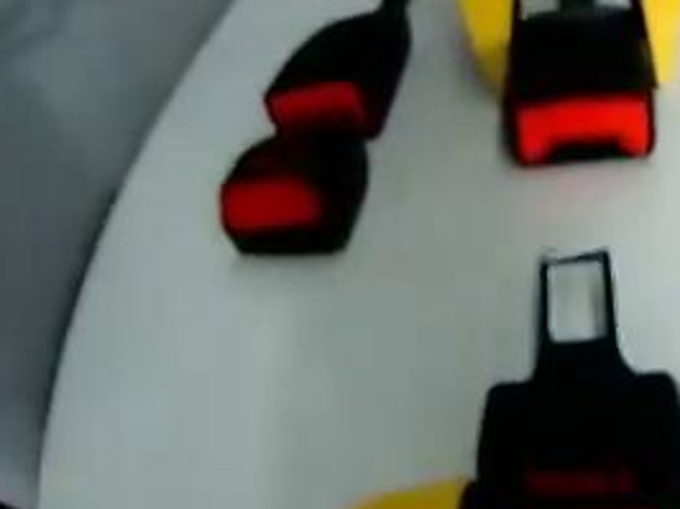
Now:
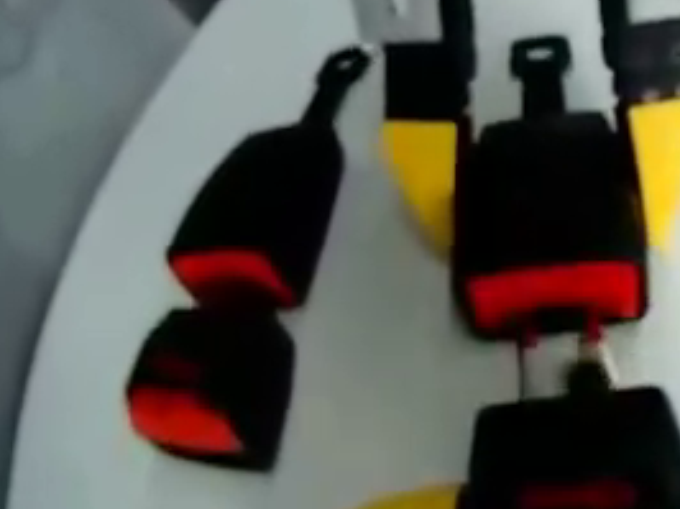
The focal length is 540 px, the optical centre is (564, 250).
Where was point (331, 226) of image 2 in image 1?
[401, 85]
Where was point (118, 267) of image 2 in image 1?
[199, 137]
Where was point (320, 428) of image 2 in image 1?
[388, 220]
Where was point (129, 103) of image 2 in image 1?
[199, 24]
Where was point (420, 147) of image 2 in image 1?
[485, 7]
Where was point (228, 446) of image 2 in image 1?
[311, 222]
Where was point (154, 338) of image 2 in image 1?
[248, 155]
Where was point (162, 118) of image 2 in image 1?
[235, 30]
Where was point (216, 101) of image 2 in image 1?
[288, 13]
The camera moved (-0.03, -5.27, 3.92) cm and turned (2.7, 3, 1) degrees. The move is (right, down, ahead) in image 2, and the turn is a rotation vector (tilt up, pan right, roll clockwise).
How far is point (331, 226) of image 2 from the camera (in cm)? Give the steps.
In image 1: (401, 85)
Lens distortion: too large to triangulate
Depth ≈ 18.5 cm
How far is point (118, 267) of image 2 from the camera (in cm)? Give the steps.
In image 1: (199, 137)
Lens distortion: too large to triangulate
Depth ≈ 18.4 cm
